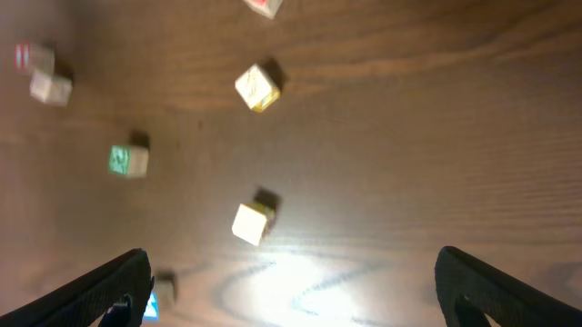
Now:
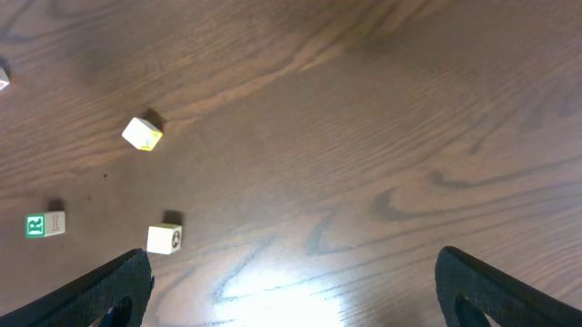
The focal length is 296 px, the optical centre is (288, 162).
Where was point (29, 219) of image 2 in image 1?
[115, 152]
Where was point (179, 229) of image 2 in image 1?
[272, 216]
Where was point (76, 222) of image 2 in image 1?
[159, 168]
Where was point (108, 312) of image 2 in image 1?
on the gripper
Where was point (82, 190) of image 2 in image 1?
[172, 133]
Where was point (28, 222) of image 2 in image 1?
[113, 155]
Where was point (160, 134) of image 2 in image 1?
[277, 94]
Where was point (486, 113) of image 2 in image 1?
out of view
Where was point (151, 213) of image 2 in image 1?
[243, 186]
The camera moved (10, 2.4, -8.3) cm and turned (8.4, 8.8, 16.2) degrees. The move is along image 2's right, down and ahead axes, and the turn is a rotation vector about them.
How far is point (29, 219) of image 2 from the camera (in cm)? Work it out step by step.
In image 1: (115, 152)
Lens distortion: small
Corrected for the turn = (115, 152) rotated by (-8.4, -8.8, -16.2) degrees = (55, 259)
Parallax in y = 259 − 219 = 40 px
Pixels from centre = 259 − 162 = 97 px
Depth = (focal length × move down − pixels from centre × move ahead) / parallax = (296 × 2.4 − 97 × (-8.3)) / 40 = (710.4 − (-805.1)) / 40 = 1515.5 / 40 = 37.9 cm
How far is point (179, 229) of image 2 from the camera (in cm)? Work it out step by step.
In image 1: (272, 216)
Lens distortion: small
Corrected for the turn = (272, 216) rotated by (-8.4, -8.8, -16.2) degrees = (248, 272)
Parallax in x = 248 − 179 = 69 px
Pixels from centre = 248 − 288 = -40 px
Depth = (focal length × move right − pixels from centre × move ahead) / parallax = (296 × 10 − (-40) × (-8.3)) / 69 = (2960 − 332) / 69 = 2628 / 69 = 38.1 cm
